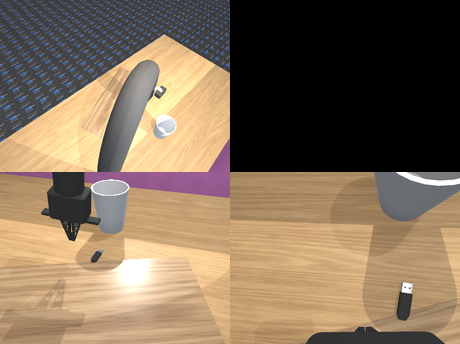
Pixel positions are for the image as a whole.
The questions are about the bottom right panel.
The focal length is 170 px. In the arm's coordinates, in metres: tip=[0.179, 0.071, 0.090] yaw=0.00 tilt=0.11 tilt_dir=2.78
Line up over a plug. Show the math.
Plug: pixel (405, 301)
Going straight down, the gripper lands at: (366, 314)
Gap right in the image ≈ 0.045 m
Gap up in the image ≈ 0.018 m
Image right, in the arm's axes = (cos(yaw), sin(yaw)) = (cos(0.00), sin(0.00)) = (1.000, 0.000)
Image up, in the arm's axes = (-sin(yaw), cos(yaw)) = (0.000, 1.000)
Move = gap right × image right + gap up × image up = 0.045 × (1.000, 0.000) + 0.018 × (0.000, 1.000) = (0.045, 0.018) m
New position = tip + move = (0.179, 0.071) + (0.045, 0.018) = (0.224, 0.089) m
Distance to move = √(0.045² + 0.018²) = 0.048 m
Already lined up (within 0.02 m)? 0.048 ≥ 0.02, so no
